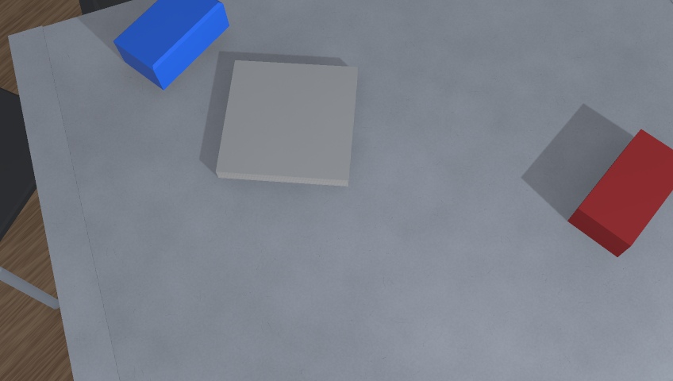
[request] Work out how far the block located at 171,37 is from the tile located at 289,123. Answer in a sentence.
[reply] In the real scene, the block located at 171,37 and the tile located at 289,123 are separated by 6.9 cm, point to point.
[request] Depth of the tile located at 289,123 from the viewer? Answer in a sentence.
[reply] The distance from the camera to the tile located at 289,123 is 30.3 cm.
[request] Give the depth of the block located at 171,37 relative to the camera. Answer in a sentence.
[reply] The block located at 171,37 is at a depth of 30.8 cm.
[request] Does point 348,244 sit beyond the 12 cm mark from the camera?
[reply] yes
